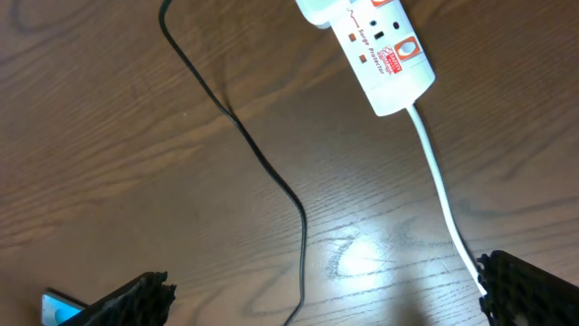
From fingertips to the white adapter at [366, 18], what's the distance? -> 26.9 cm.
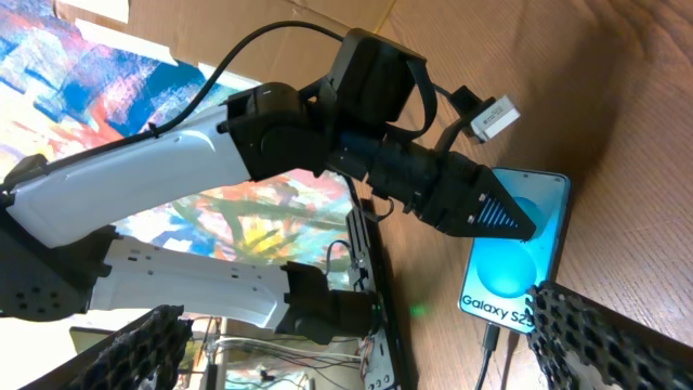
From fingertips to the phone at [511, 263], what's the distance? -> 27.0 cm.
